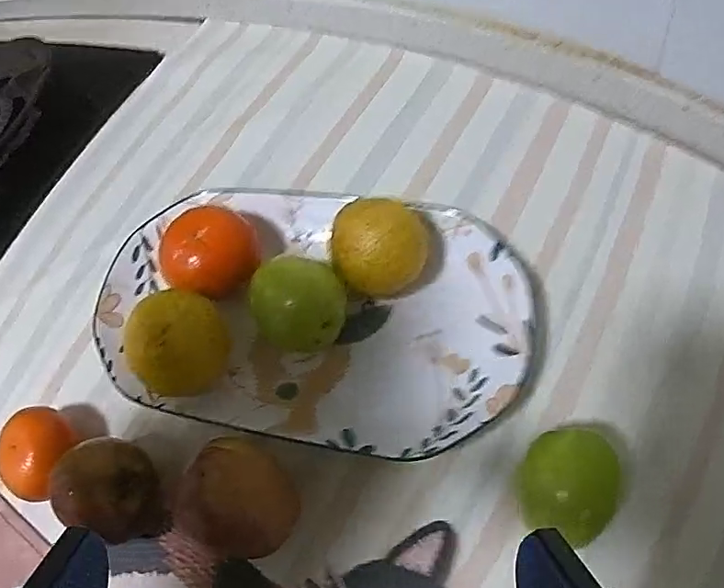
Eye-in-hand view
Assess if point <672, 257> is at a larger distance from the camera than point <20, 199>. no
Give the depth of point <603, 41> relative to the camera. 36.7 cm or so.
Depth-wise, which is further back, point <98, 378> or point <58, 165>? Probably point <58, 165>.
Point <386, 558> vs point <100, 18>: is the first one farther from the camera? no
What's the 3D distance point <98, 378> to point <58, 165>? ~23.6 cm
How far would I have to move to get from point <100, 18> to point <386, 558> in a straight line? ~68.2 cm
